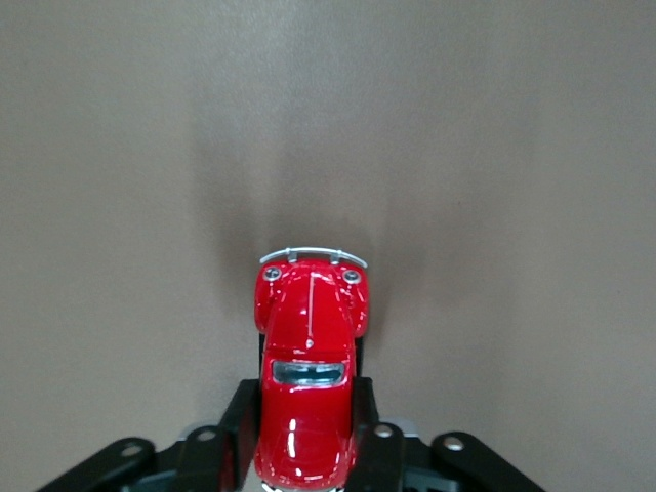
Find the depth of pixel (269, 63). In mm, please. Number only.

159

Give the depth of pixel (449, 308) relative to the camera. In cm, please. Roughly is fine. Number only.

18

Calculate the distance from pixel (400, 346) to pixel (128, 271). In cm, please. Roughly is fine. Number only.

13

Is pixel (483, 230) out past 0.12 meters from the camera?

yes

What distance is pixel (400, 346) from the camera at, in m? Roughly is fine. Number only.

0.18

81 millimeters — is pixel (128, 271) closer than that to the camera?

no

